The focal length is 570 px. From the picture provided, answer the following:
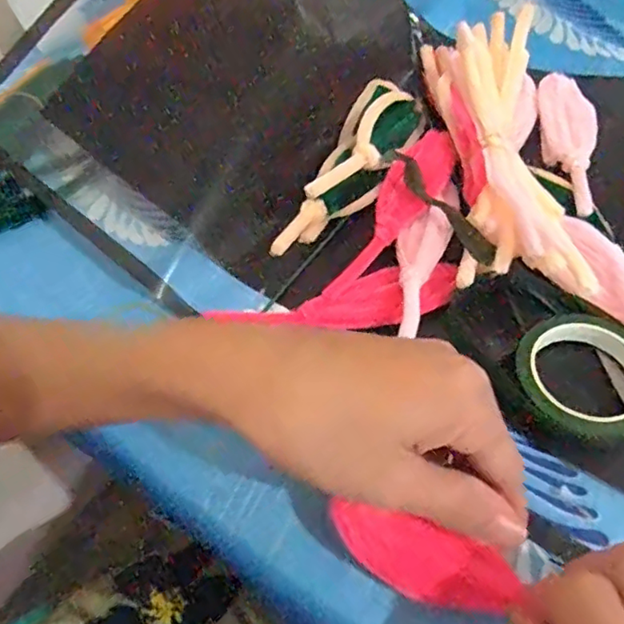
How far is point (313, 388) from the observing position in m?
0.18

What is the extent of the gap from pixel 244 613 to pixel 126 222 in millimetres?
303

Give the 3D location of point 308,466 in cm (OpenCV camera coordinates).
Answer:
(-0.1, 5.0, 18.6)

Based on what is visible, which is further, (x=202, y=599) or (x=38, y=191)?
(x=202, y=599)

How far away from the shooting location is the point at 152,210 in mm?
314

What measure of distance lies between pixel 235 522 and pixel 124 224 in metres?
0.17

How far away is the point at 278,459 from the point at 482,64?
0.24 m

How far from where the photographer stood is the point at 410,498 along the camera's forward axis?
19.1cm

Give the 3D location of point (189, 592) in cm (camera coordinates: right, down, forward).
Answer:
(-9.5, 21.5, 44.2)

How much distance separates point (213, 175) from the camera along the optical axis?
318 millimetres

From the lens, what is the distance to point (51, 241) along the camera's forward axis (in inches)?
12.09

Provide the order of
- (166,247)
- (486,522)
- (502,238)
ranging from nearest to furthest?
(486,522)
(502,238)
(166,247)

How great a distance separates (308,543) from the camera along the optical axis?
23.4 cm

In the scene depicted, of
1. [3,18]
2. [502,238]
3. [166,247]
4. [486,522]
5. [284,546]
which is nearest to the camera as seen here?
[486,522]

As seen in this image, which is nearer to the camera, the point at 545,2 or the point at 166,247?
the point at 166,247

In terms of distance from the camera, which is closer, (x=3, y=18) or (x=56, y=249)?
(x=56, y=249)

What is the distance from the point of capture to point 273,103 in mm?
335

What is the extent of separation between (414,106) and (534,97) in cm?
7.2

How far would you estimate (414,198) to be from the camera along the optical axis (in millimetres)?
305

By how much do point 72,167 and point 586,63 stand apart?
33.9 cm

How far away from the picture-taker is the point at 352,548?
21.5 cm

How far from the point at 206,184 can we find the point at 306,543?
0.19 m

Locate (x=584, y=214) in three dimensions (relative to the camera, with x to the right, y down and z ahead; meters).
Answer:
(0.138, -0.050, 0.298)
